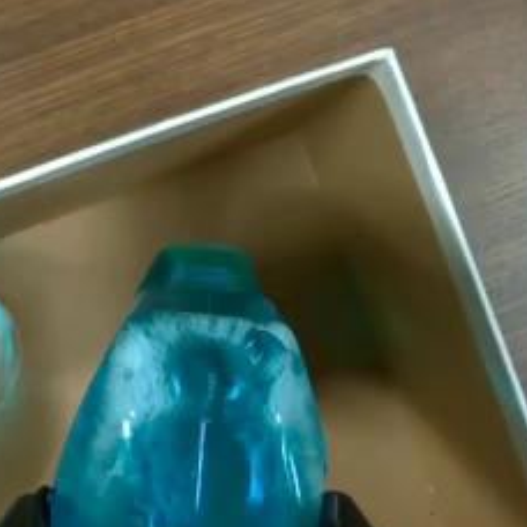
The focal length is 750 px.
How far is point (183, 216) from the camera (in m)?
0.295
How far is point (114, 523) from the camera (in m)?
0.084
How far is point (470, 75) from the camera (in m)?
0.307
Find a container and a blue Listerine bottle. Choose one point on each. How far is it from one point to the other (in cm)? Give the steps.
Container: pixel (290, 174), depth ≈ 29.9 cm
Blue Listerine bottle: pixel (186, 500), depth ≈ 8.4 cm
Offset across the image ≈ 7.5 cm
Depth offset = 29.9 - 8.4 = 21.5 cm
Straight-line distance = sqrt(offset across the image^2 + depth offset^2) = sqrt(7.5^2 + 21.5^2) = 22.8 cm
